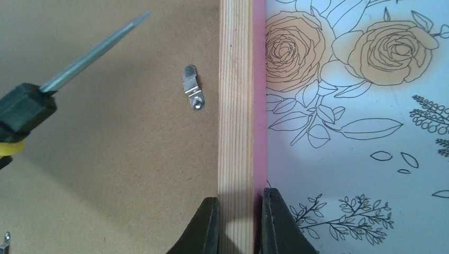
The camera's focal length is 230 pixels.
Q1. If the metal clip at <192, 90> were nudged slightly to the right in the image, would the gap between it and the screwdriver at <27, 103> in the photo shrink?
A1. no

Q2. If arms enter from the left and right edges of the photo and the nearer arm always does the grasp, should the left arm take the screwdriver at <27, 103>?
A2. yes

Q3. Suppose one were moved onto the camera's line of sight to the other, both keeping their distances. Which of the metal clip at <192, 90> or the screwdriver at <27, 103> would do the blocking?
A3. the screwdriver

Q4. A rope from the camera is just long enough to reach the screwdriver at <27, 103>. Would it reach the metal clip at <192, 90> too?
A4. no

